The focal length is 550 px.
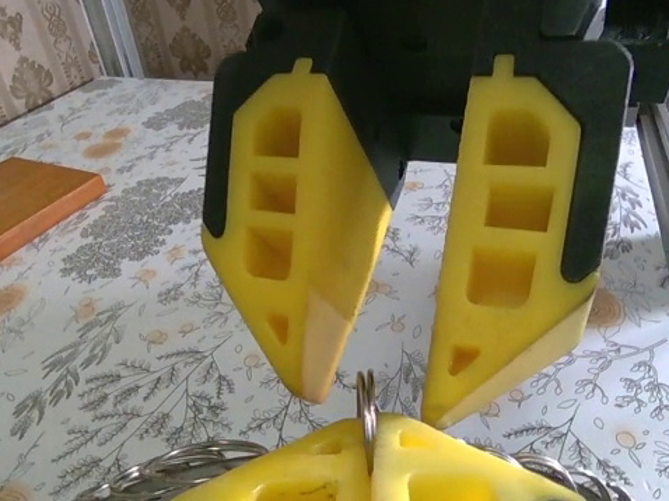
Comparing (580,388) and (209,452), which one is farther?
(580,388)

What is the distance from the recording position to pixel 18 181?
501 mm

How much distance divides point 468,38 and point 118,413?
0.270 metres

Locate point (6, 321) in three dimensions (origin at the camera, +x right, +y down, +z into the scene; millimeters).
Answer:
(-218, 47, 371)

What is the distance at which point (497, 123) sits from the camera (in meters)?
0.093

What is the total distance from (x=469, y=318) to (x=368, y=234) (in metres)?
0.049

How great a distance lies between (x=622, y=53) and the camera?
0.284ft

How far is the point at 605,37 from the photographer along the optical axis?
0.378 feet

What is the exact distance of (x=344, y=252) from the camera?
121 mm

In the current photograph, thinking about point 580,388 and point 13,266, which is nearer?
point 580,388

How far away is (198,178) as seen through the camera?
20.26 inches

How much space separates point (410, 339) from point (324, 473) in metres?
0.257

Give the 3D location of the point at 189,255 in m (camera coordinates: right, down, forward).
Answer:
(-0.108, 0.004, 0.415)

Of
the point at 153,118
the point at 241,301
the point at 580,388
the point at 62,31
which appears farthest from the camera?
the point at 62,31

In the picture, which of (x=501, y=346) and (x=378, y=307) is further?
(x=378, y=307)

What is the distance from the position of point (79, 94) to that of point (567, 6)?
77.0cm

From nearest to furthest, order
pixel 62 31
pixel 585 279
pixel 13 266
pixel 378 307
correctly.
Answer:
1. pixel 585 279
2. pixel 378 307
3. pixel 13 266
4. pixel 62 31

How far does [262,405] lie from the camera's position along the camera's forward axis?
29.6cm

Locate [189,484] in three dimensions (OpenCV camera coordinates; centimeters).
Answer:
(-6.5, 10.6, 24.9)

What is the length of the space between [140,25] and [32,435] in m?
0.671

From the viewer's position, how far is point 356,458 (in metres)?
0.076

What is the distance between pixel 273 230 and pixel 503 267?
0.044 m

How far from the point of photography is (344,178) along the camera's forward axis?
117 millimetres
